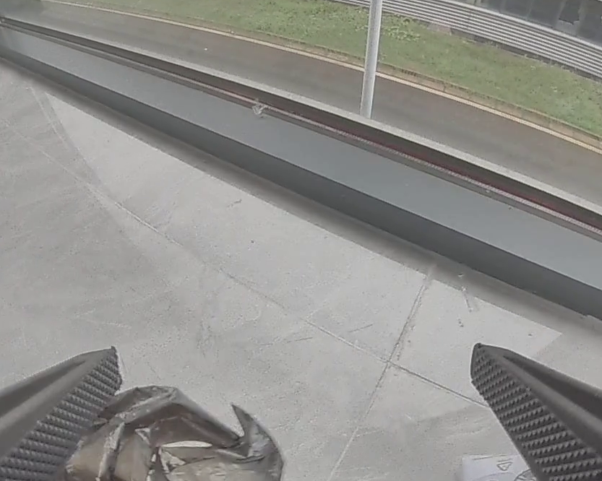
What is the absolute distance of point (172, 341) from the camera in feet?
1.137

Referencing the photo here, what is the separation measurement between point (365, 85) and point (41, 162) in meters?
0.470

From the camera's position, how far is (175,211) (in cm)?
42.6

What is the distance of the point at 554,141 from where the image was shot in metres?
0.324

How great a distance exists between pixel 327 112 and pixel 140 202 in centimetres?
25.2

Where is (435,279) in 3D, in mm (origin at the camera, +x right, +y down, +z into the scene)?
(135, 41, 373)

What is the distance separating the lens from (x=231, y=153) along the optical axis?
44.3 cm

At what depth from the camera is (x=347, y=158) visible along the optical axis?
0.398 metres

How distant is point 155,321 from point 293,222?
6.94 inches

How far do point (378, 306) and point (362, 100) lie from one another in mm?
221

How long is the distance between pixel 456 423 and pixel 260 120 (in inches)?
14.79

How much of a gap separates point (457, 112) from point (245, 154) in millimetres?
241

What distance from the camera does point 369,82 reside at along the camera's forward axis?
1.229 feet

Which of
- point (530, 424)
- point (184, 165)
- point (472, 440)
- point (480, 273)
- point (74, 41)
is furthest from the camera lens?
point (74, 41)

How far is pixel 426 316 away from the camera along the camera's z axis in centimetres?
35.4

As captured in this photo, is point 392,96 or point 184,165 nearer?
point 392,96

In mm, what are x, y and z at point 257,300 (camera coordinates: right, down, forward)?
(-42, 59, 368)

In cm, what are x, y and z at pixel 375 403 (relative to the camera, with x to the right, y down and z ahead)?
(6.3, 14.0, 31.6)

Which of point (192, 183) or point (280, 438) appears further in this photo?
point (192, 183)

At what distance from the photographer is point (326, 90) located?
0.414 metres

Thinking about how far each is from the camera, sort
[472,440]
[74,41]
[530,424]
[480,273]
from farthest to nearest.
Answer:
[74,41], [480,273], [472,440], [530,424]

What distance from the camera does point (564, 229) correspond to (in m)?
0.340

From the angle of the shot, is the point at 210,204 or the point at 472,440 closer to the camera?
the point at 472,440
